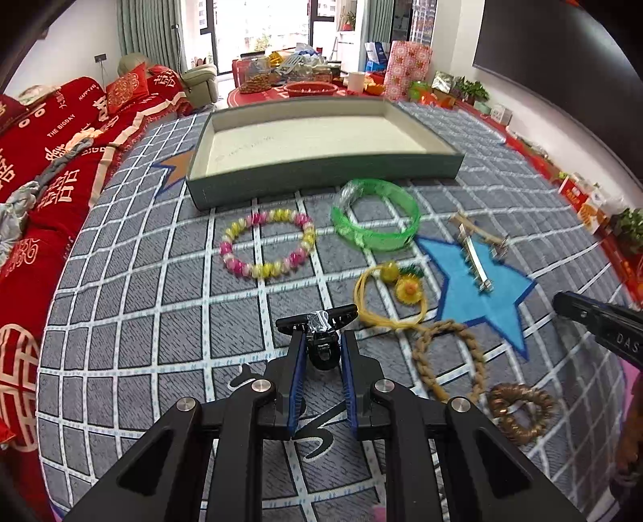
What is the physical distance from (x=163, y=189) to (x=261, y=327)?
210 millimetres

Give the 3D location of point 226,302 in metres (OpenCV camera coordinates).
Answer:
(-0.064, 0.018, 0.151)

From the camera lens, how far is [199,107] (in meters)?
1.76

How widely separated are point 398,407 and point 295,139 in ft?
1.01

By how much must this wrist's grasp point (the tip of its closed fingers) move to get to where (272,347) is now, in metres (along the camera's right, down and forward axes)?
(-0.030, 0.007, 0.006)

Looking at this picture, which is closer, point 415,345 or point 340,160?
point 415,345

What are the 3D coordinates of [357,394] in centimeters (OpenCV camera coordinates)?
(1.1, 3.9, 7.3)

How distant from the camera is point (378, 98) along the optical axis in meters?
0.33

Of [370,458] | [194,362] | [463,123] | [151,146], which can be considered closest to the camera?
[370,458]

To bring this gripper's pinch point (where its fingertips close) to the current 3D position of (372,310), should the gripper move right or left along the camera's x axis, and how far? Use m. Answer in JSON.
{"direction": "right", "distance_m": 0.030}

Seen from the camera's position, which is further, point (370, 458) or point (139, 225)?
point (139, 225)

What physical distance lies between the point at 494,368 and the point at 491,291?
6.3 cm

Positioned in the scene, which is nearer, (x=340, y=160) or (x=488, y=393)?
(x=488, y=393)

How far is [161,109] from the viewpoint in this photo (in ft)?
3.64

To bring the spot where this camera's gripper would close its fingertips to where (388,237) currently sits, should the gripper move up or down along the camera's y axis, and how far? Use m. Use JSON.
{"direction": "up", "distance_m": 0.062}

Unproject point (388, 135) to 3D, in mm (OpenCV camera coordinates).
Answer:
(91, -199, 307)

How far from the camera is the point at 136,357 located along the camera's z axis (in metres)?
0.12

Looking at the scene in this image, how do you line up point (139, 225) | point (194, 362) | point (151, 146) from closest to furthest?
point (194, 362) → point (139, 225) → point (151, 146)

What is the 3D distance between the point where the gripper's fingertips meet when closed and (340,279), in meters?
0.05

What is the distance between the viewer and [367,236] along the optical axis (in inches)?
7.00

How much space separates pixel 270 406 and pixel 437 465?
0.338ft

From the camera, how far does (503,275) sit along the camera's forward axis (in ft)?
0.57

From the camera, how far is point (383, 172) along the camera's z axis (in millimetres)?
226

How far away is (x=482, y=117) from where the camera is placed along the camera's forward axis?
1.42m

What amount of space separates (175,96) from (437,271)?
220.3cm

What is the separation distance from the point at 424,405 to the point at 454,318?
3.92 inches

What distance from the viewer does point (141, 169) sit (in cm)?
26.1
